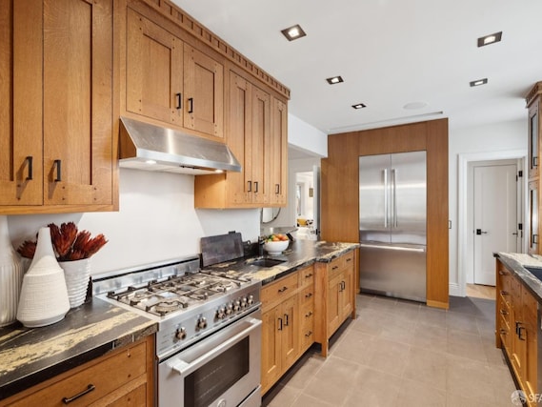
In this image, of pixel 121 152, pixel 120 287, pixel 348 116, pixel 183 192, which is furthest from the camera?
pixel 348 116

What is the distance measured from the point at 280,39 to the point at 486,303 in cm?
451

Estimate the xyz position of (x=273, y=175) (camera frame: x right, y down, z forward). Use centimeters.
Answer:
(3, -27, 279)

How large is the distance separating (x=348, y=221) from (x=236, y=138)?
2.88 meters

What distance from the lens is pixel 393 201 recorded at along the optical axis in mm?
4210

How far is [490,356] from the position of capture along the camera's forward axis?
268 cm

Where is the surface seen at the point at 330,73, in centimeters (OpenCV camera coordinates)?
(54, -119, 261)

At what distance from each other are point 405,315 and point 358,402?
1947 mm

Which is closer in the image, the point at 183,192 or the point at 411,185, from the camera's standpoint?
the point at 183,192

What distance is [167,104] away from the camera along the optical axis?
5.69 ft

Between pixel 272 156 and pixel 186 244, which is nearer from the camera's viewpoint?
pixel 186 244

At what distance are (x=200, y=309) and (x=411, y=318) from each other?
3109mm

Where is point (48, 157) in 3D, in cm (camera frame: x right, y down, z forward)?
(-94, -19, 120)

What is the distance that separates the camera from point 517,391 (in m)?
2.17

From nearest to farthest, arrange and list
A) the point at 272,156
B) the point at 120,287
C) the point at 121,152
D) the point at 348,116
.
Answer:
1. the point at 121,152
2. the point at 120,287
3. the point at 272,156
4. the point at 348,116

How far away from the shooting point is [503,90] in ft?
9.70

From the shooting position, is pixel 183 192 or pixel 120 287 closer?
pixel 120 287

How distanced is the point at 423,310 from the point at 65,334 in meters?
4.07

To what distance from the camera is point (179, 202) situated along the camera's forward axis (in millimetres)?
2225

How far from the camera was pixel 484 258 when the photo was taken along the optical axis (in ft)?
16.2

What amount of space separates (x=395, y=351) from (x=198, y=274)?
6.84 feet

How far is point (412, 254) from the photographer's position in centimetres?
412

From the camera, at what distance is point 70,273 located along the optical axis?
4.49 ft
